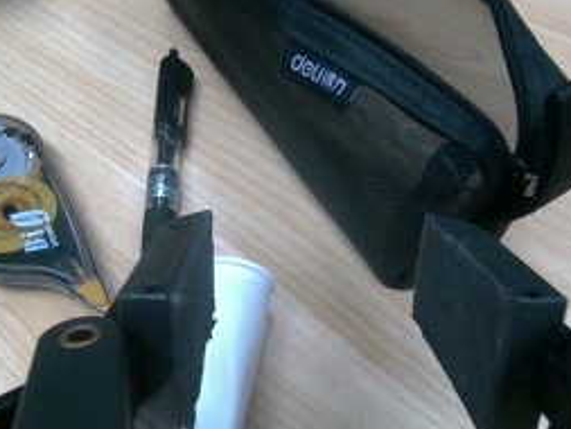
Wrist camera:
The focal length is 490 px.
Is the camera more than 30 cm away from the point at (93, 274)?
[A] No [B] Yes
[A]

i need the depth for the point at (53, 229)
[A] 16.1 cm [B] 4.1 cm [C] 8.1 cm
[A]

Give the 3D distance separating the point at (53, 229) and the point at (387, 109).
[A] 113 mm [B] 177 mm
[A]

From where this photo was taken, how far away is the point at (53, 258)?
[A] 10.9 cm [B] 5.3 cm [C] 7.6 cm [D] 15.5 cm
[D]

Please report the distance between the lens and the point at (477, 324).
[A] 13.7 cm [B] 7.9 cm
[B]

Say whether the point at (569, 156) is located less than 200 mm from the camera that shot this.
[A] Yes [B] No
[A]

